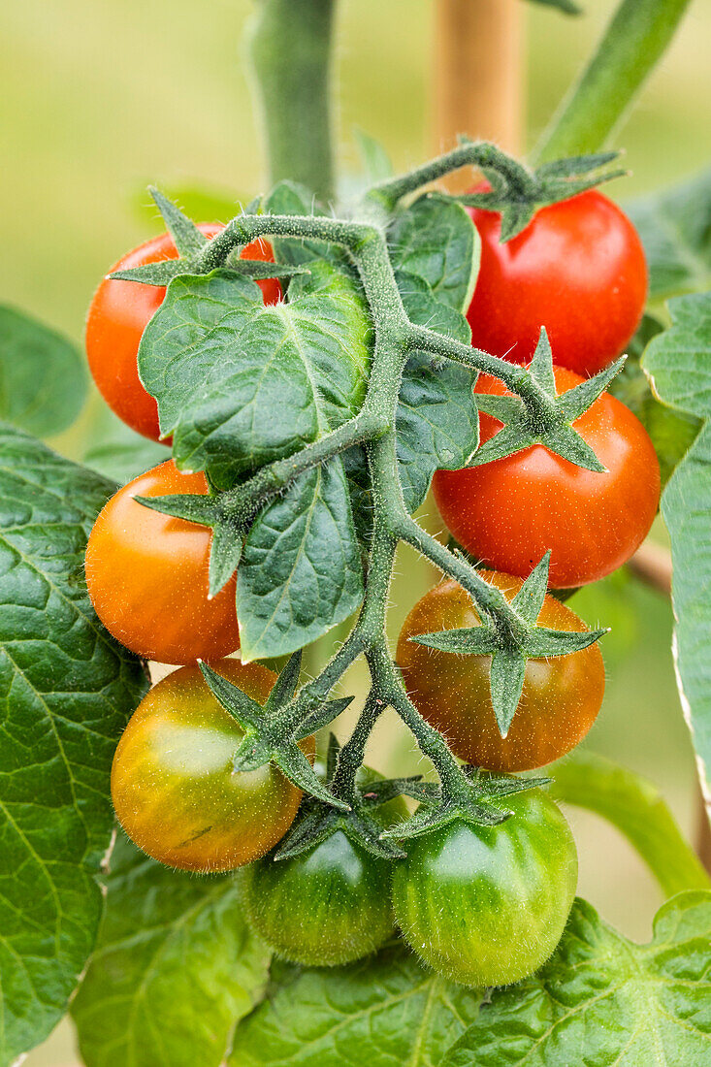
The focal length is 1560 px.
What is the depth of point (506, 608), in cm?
19.8
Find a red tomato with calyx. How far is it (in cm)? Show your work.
Position in the image: (556, 498)
Endpoints: (447, 525), (659, 471)
Size in pixels = sqrt((659 - 447)^2 + (525 - 471)^2) = 219 px
Actual size ≈ 3.1 cm
Depth = focal length * actual size / size in pixels = 1560 * 3.1 / 219 = 22.1 cm
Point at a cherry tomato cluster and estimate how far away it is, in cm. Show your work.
Position in the image: (498, 523)
Endpoints: (278, 950), (545, 209)
Size in pixels = sqrt((545 - 278)^2 + (950 - 209)^2) = 788 px
Actual size ≈ 11.0 cm
Depth = focal length * actual size / size in pixels = 1560 * 11.0 / 788 = 21.8 cm
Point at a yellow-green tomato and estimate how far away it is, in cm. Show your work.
Position in the image: (199, 775)
Endpoints: (177, 670), (218, 868)
Size in pixels = sqrt((218 - 177)^2 + (868 - 670)^2) = 202 px
Actual size ≈ 2.7 cm
Depth = focal length * actual size / size in pixels = 1560 * 2.7 / 202 = 20.9 cm
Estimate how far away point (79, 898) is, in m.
0.235
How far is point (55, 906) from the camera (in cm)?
23.4
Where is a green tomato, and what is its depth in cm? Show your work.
Position in the image: (489, 892)
Endpoints: (418, 953), (565, 824)
Size in pixels = sqrt((565 - 418)^2 + (953 - 824)^2) = 196 px
Actual size ≈ 2.6 cm
Depth = focal length * actual size / size in pixels = 1560 * 2.6 / 196 = 20.7 cm
